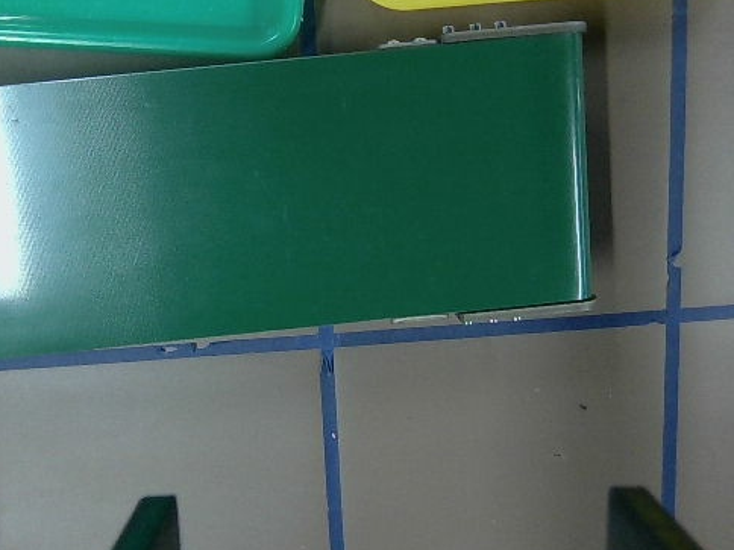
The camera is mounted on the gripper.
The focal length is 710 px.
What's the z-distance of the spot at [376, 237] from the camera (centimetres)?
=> 39.3
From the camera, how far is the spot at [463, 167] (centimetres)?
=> 39.0
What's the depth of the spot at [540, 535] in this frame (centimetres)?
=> 51.8
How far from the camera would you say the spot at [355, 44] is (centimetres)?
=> 44.1
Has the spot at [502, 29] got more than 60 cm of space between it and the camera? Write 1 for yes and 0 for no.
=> 0
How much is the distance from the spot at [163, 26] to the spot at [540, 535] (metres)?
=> 0.432
